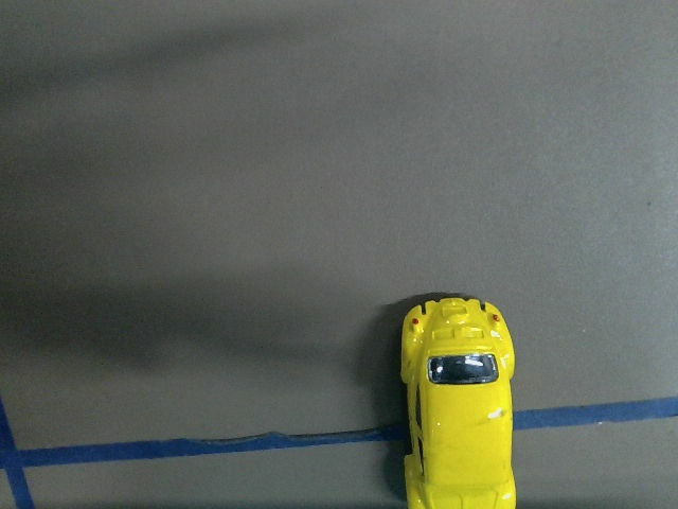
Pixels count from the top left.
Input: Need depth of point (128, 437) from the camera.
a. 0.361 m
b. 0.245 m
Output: b. 0.245 m
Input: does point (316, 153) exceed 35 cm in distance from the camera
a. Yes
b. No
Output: b. No
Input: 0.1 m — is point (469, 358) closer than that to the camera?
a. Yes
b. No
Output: b. No
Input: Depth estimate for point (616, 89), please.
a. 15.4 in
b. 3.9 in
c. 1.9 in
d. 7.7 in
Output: d. 7.7 in
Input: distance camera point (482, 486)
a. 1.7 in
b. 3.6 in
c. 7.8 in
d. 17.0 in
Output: c. 7.8 in
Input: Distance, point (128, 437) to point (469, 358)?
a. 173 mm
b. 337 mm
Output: a. 173 mm
